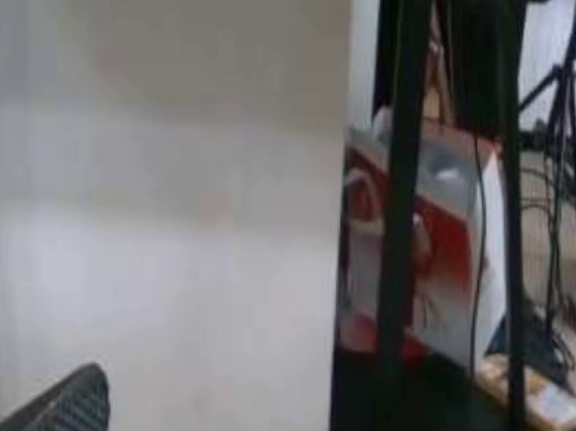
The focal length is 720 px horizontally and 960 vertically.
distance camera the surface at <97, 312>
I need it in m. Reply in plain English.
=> 0.916 m, roughly.
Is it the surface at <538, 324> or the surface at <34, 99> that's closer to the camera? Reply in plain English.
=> The nearer one is the surface at <34, 99>.
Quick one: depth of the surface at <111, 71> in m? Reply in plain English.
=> Looks like 0.843 m.
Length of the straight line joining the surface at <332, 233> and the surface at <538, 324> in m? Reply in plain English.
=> approx 0.658 m
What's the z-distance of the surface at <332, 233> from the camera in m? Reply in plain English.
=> It's about 0.871 m away.
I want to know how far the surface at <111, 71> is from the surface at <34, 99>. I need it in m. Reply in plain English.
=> It's about 0.095 m.
